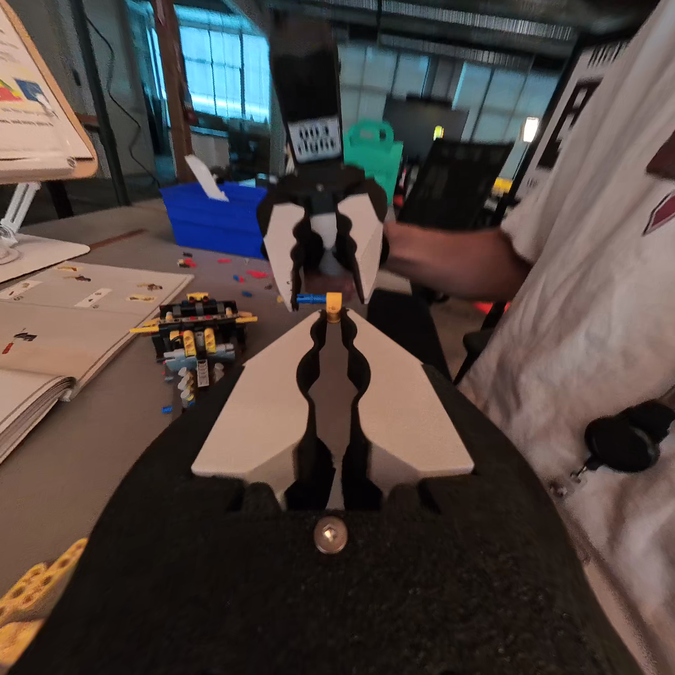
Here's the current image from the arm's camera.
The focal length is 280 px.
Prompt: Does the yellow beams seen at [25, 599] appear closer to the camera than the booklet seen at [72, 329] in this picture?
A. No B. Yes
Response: B.

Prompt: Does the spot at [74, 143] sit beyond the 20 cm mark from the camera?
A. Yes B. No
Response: A.

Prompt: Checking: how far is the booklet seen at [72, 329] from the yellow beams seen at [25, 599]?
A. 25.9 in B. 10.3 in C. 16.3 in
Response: B.

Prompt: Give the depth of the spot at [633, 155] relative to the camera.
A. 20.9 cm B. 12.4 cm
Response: A.

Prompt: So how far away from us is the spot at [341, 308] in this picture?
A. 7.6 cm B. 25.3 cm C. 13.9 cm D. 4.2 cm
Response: C.

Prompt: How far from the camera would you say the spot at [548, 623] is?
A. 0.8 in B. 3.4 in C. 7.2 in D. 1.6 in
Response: D.

